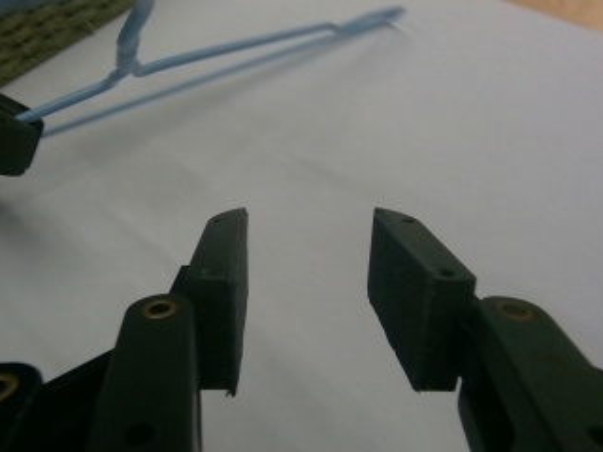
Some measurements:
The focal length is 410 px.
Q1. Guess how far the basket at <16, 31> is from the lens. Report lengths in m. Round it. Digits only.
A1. 0.28

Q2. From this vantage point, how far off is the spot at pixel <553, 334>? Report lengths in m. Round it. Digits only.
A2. 0.07

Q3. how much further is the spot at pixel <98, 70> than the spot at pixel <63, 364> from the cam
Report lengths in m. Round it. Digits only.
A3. 0.11

